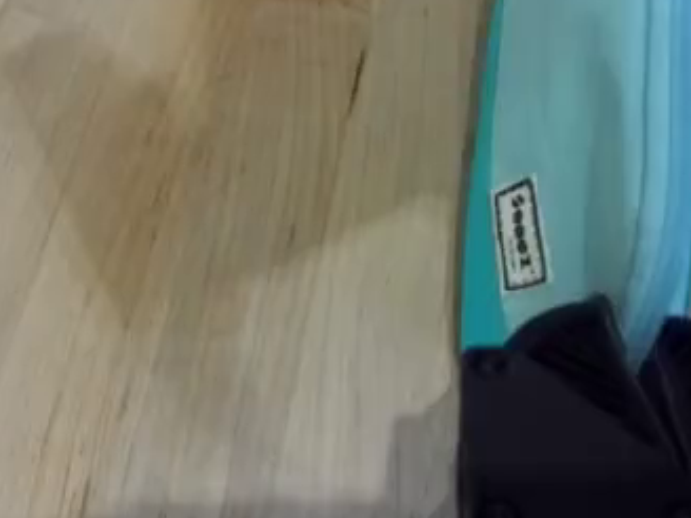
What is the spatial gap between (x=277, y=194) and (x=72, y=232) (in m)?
0.070

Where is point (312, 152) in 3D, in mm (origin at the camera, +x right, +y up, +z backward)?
(-12, 40, -290)

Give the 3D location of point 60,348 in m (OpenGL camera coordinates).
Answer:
(-0.091, -0.029, -0.263)

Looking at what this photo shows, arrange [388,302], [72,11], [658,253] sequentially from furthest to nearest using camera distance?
[72,11] → [388,302] → [658,253]

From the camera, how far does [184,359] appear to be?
0.854ft

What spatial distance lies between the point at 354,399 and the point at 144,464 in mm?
67

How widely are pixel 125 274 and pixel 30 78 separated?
0.089 metres

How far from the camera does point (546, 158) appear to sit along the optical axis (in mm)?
208

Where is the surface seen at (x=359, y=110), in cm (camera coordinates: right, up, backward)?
(0.6, 5.7, -29.8)

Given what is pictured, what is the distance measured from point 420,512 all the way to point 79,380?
117 millimetres

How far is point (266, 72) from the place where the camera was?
30.4 cm

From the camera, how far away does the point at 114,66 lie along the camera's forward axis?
0.305 meters

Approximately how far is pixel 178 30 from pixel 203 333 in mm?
125

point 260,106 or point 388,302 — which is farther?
point 260,106

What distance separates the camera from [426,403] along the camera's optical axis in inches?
9.97

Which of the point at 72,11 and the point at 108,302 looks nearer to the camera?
the point at 108,302

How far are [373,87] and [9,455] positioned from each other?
0.178m

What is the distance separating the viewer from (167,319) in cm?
26.6

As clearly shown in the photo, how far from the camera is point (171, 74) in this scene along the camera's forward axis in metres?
0.304

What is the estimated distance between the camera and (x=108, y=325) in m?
0.265

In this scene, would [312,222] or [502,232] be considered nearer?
[502,232]

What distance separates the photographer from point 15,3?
317 mm

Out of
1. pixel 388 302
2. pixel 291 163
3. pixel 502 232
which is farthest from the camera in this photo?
pixel 291 163
